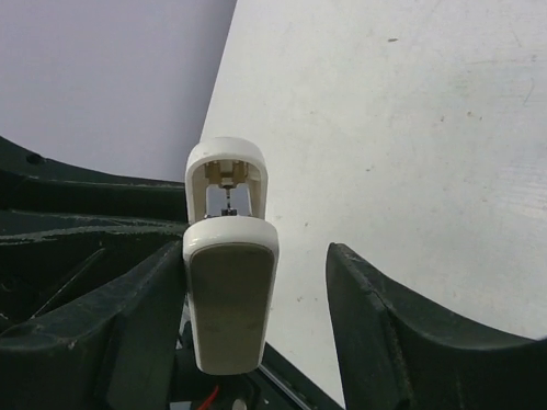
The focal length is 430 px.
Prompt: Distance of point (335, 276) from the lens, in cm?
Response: about 13.3 cm

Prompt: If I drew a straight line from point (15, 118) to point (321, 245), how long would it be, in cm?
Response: about 51.5 cm

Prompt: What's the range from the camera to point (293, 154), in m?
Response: about 0.522 m

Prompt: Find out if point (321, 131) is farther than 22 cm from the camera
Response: yes

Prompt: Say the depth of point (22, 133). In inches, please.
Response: about 25.7 in

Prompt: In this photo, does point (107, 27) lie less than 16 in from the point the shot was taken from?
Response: no

